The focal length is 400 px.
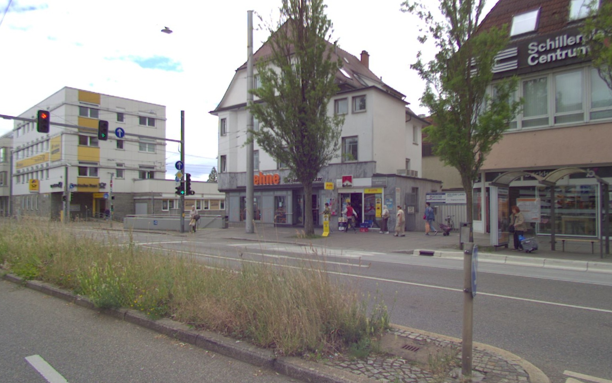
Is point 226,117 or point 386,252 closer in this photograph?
point 386,252

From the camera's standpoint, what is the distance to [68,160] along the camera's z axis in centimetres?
4482

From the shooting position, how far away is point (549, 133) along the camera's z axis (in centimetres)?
1745

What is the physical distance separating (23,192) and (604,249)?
65.3 meters

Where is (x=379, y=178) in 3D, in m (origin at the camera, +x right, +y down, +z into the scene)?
(4.26, -0.70, 23.30)

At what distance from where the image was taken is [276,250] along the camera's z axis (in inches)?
608

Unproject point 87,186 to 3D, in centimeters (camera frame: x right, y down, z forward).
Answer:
(-2553, -57, 4626)

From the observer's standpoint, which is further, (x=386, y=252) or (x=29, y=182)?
(x=29, y=182)

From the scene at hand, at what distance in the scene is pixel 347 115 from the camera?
971 inches

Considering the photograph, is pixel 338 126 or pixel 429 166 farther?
pixel 429 166

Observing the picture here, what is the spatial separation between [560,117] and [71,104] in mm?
47291

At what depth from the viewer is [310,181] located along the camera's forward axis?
20459 millimetres

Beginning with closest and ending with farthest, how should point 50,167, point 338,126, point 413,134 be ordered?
point 338,126
point 413,134
point 50,167

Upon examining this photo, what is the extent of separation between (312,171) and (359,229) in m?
6.94

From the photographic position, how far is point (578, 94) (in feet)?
56.4

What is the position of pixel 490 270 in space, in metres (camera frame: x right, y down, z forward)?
(4.49, 1.89, 9.93)

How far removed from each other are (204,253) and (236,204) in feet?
60.7

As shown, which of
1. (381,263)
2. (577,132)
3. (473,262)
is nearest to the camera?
(381,263)

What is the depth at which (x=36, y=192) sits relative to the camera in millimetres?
50576

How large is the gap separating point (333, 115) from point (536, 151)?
1162 centimetres

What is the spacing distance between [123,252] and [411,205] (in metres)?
19.7

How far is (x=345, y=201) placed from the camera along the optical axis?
2496 cm

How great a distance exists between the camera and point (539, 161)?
58.0 feet
